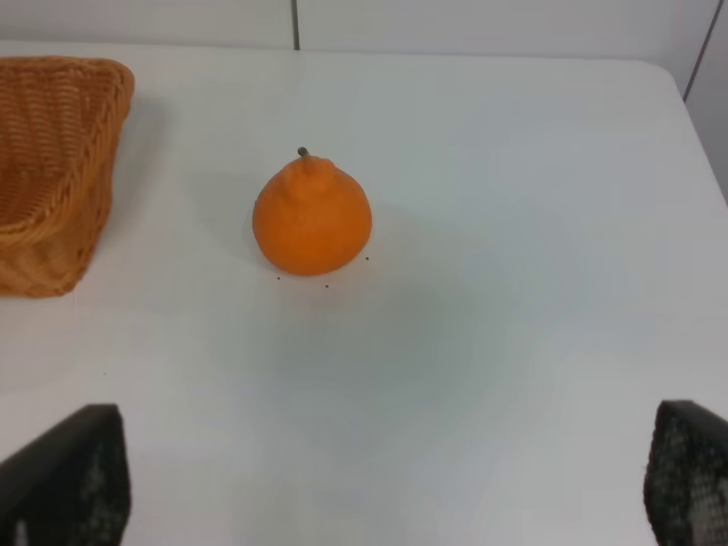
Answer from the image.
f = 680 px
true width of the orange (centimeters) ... 7.9
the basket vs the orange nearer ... orange
